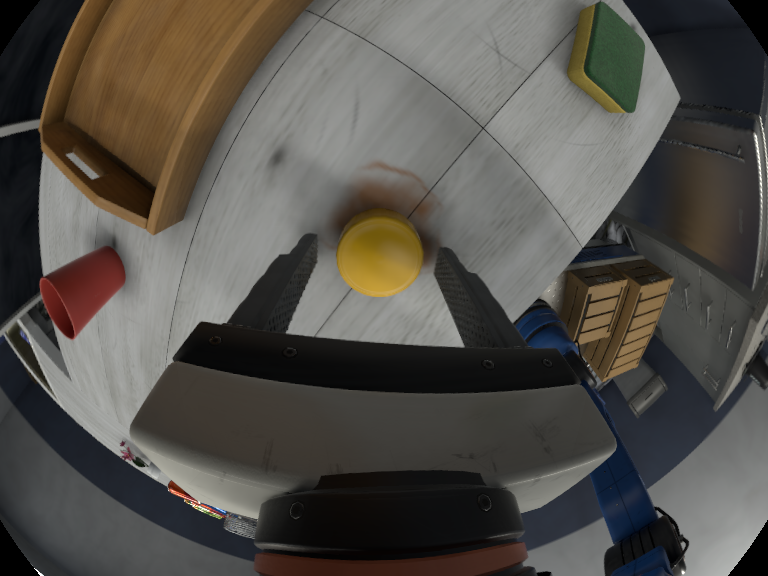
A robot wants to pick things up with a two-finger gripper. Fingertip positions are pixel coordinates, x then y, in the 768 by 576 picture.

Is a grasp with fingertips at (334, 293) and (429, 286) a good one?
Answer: No

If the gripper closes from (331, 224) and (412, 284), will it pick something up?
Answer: Yes

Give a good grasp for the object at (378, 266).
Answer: [[326, 252], [433, 247]]

